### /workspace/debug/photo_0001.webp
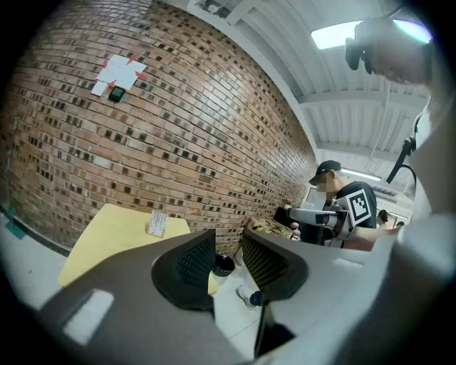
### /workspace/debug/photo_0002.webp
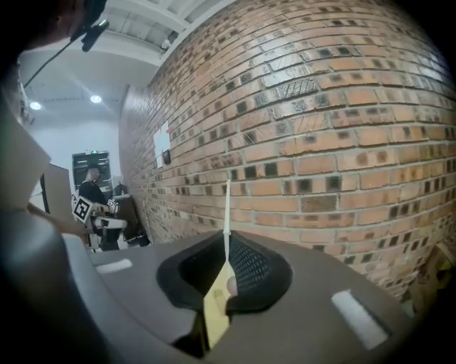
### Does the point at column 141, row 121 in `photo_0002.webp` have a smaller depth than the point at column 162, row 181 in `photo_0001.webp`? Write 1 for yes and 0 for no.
0

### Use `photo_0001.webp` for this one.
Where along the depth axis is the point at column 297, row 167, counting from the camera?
173.9cm

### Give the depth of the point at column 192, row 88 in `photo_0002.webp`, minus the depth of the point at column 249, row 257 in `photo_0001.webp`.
39.2cm

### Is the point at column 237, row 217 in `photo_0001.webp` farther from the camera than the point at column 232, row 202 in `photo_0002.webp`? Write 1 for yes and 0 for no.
1

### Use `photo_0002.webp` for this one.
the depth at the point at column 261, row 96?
31.0cm

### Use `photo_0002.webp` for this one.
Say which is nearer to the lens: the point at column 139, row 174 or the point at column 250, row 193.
the point at column 250, row 193

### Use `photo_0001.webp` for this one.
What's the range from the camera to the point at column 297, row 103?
133.4cm

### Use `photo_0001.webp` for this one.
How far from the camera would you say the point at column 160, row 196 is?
69.2cm

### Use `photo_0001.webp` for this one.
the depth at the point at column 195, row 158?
76.9cm

